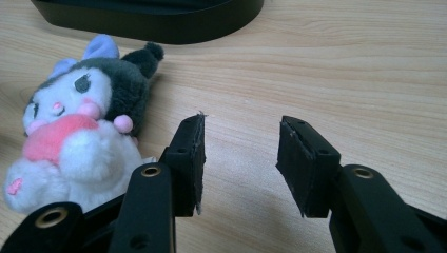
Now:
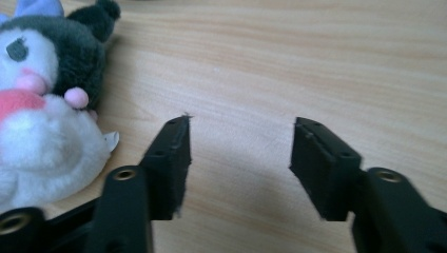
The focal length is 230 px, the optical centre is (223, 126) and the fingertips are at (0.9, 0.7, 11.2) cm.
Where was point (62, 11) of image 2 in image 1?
[118, 54]
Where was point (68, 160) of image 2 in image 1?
[113, 176]
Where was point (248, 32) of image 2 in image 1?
[277, 68]
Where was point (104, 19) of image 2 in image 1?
[151, 59]
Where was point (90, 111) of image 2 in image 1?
[132, 137]
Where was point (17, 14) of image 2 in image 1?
[85, 57]
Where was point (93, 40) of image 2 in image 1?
[140, 76]
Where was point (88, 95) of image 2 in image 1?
[132, 121]
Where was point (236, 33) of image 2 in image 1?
[266, 69]
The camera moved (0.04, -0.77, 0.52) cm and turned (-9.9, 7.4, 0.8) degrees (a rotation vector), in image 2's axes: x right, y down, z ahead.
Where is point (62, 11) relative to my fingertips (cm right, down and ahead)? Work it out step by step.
In image 1: (118, 54)
Lens distortion: small
With the camera's turn undone = (118, 54) rotated by (9.9, -7.4, -0.8) degrees = (68, 2)
Parallax in y = 2 - 11 = -9 px, too small to triangulate
Estimated depth ≈ 12.7 cm
Right of the camera = (x - centre x) × depth / focal length = (62 - 223) × 12.7 / 230 = -8.9 cm
Down from the camera = (y - centre y) × depth / focal length = (11 - 126) × 12.7 / 230 = -6.3 cm
Offset = (right, down, depth) - fingertips = (-8.9, -6.3, 12.7) - (0.9, 0.7, 11.2) = (-9.8, -7.0, 1.5) cm
Is that point where the fingertips would close? no
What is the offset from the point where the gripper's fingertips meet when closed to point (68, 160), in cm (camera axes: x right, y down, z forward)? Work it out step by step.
In image 1: (113, 176)
Lens distortion: small
With the camera's turn undone = (113, 176) rotated by (9.9, -7.4, -0.8) degrees = (78, 139)
Parallax in y = 139 - 160 = -21 px
Pixels from centre = 139 - 126 = 13 px
Depth = (focal length × move down - pixels from centre × move ahead) / parallax = (230 × (-0.77) - 13 × 0.52) / (-21) = (-177.1 - 6.76) / (-21) = -183.86 / (-21) = 8.8 cm
Right of the camera = (x - centre x) × depth / focal length = (68 - 223) × 8.8 / 230 = -5.9 cm
Down from the camera = (y - centre y) × depth / focal length = (160 - 126) × 8.8 / 230 = 1.3 cm
Offset = (right, down, depth) - fingertips = (-5.9, 1.3, 8.8) - (0.9, 0.7, 11.2) = (-6.8, 0.6, -2.4) cm
Is that point where the fingertips would close? no
